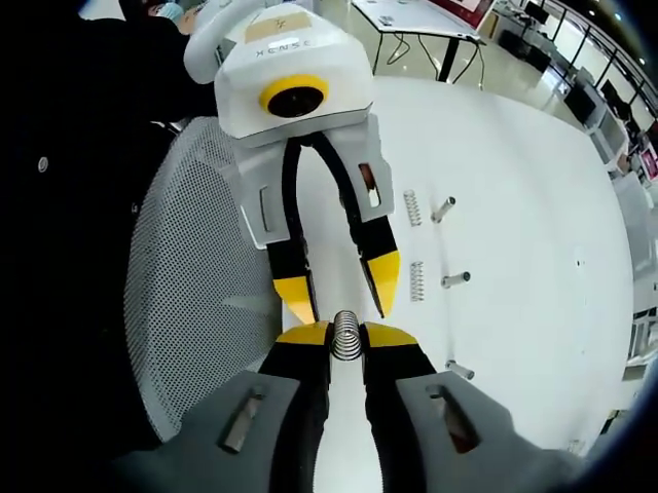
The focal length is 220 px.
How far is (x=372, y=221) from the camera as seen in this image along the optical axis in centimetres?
12.7

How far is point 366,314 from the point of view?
0.845 ft

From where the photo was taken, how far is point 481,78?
5.084ft

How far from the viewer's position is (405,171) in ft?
1.096

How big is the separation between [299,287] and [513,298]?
0.327m

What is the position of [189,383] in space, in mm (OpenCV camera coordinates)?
(-154, 153, 147)

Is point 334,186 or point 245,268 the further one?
point 334,186

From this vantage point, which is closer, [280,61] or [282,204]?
[280,61]

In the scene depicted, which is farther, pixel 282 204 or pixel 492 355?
pixel 492 355

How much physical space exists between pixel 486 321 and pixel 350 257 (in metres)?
0.223

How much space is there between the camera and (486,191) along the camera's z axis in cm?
31.8

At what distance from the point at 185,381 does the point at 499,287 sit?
16.59 inches

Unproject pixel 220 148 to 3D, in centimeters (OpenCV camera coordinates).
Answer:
(-14.4, -10.8, 22.5)

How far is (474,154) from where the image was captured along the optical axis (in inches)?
13.69

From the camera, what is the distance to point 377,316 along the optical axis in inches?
10.08

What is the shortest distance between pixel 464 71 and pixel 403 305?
103.24 inches

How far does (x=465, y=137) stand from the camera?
0.363m

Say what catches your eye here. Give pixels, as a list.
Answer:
- smooth white table (535, 236)
- shiny wire spring (345, 336)
